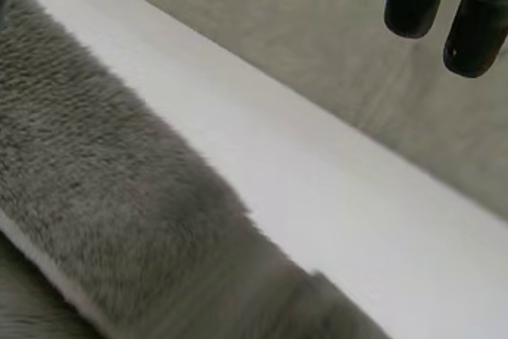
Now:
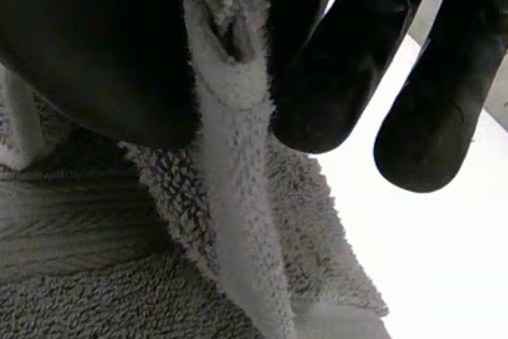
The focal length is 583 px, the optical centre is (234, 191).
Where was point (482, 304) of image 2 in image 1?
out of view
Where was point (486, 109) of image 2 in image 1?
out of view
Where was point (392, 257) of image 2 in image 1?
out of view
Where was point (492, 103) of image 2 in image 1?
out of view
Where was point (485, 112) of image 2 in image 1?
out of view
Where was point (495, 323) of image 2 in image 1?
out of view
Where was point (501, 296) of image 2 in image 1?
out of view
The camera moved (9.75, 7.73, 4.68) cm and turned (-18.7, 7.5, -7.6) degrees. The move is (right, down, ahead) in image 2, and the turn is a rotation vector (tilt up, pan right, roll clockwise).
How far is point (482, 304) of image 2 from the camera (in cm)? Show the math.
Match in image 1: out of view, so can't triangulate
Depth ≈ 35.2 cm
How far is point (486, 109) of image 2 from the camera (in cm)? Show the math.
Match in image 1: out of view, so can't triangulate
Depth ≈ 58.8 cm
